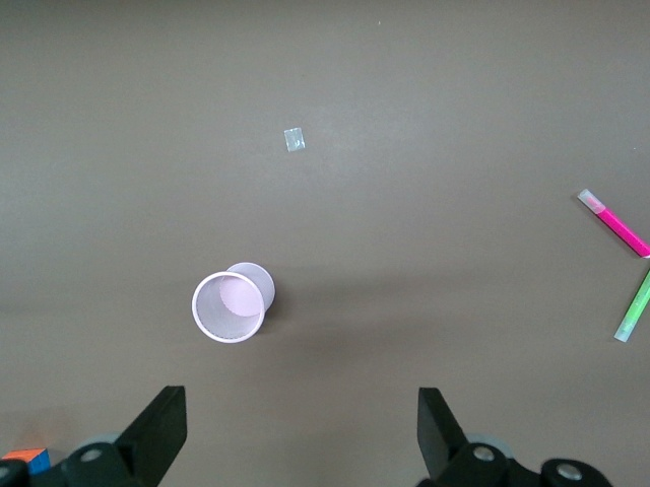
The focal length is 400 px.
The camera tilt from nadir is 9°.
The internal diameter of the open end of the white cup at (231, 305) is 3.1 in.
